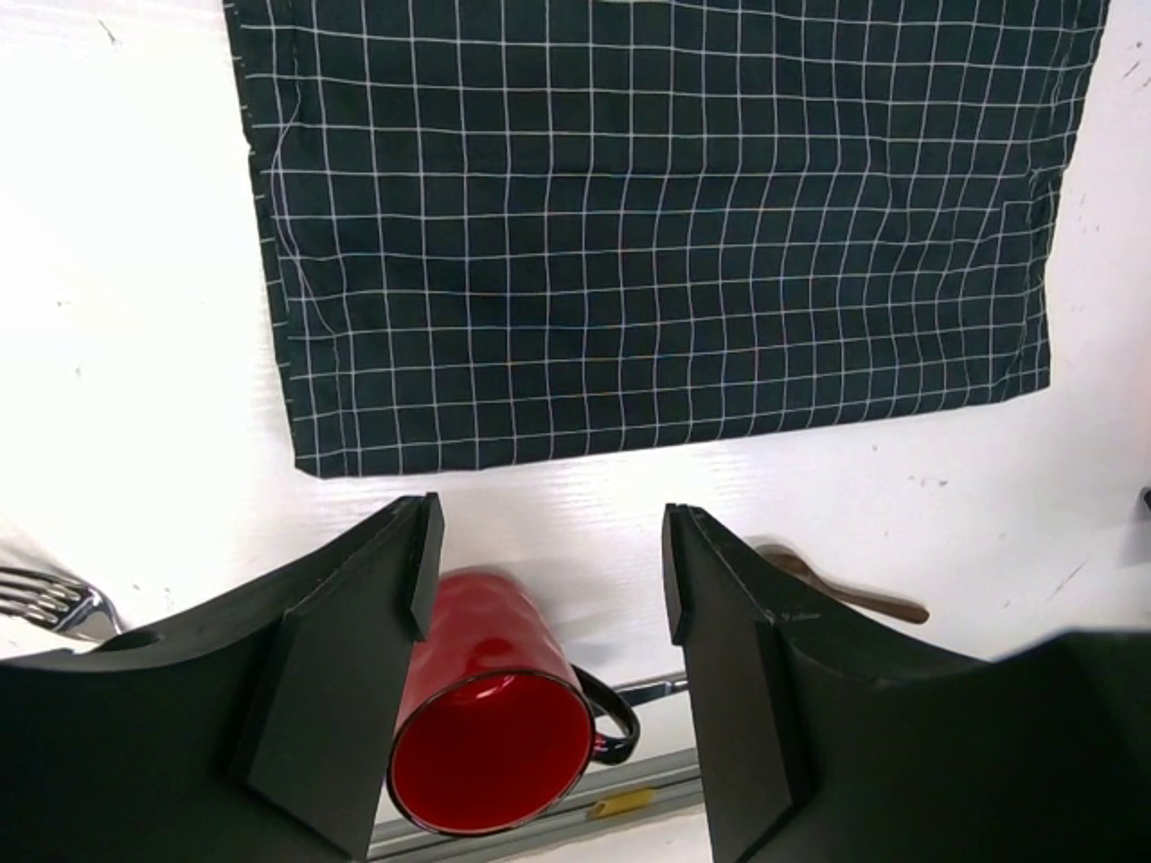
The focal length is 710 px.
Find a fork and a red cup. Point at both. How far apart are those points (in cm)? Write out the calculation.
Fork: pixel (65, 606), depth ≈ 30.0 cm
Red cup: pixel (497, 736), depth ≈ 34.9 cm
Gap across the image ≈ 19.6 cm
Depth gap = 34.9 - 30.0 = 4.9 cm
Distance = √(gap across the image² + depth gap²) = √(19.6² + 4.9²) = 20.2 cm
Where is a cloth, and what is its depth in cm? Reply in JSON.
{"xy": [565, 229], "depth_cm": 30.2}
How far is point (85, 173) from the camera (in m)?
0.25
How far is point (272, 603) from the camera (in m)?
0.09
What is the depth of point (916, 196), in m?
0.35
